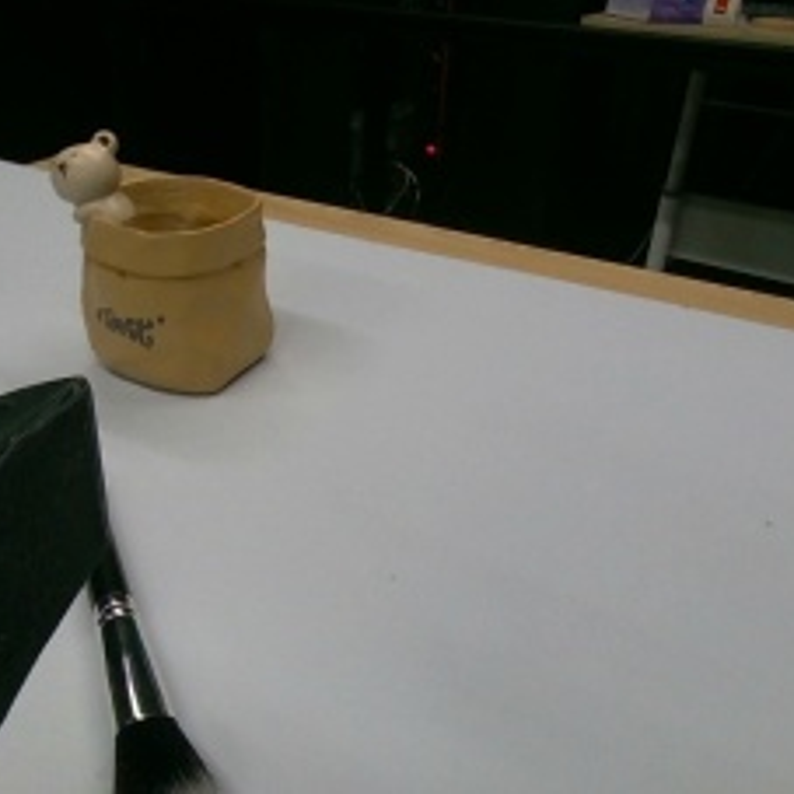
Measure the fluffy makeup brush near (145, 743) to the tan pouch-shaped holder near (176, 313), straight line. Just about 7.0 in.
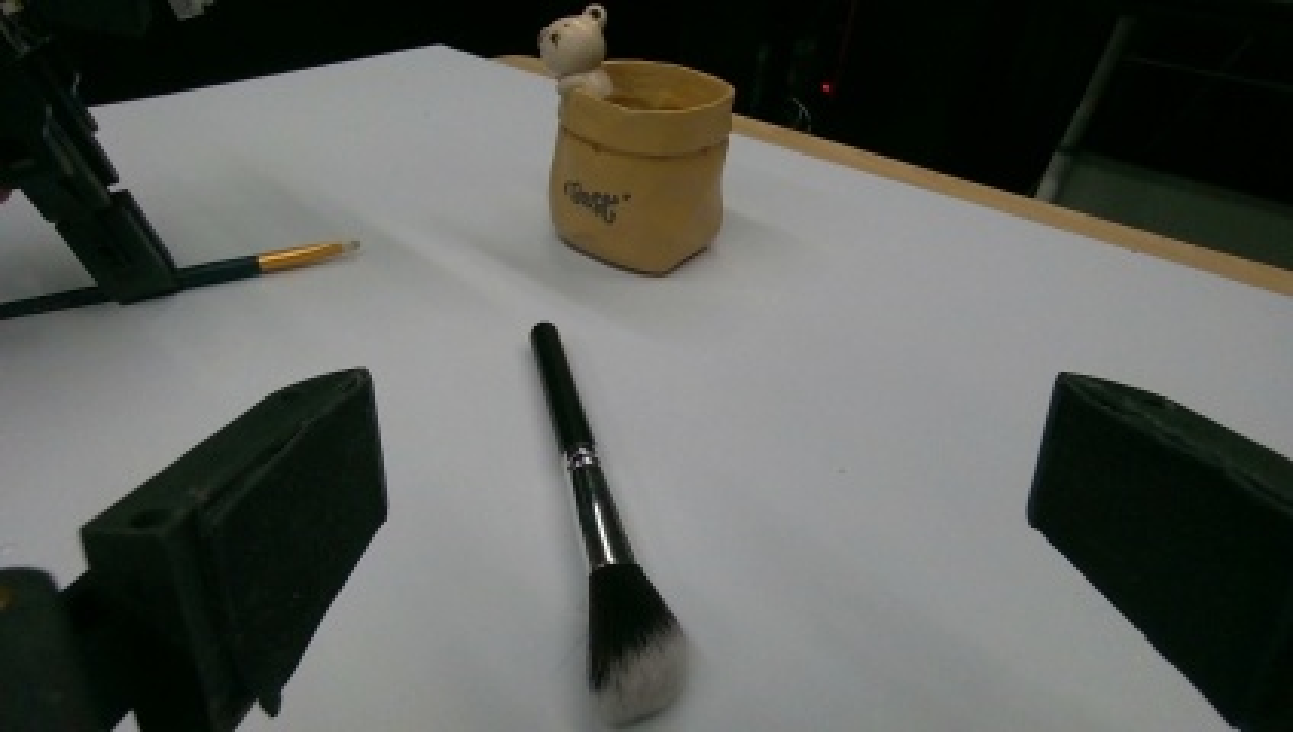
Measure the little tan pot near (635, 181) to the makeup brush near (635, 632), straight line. Just about 7.6 in.
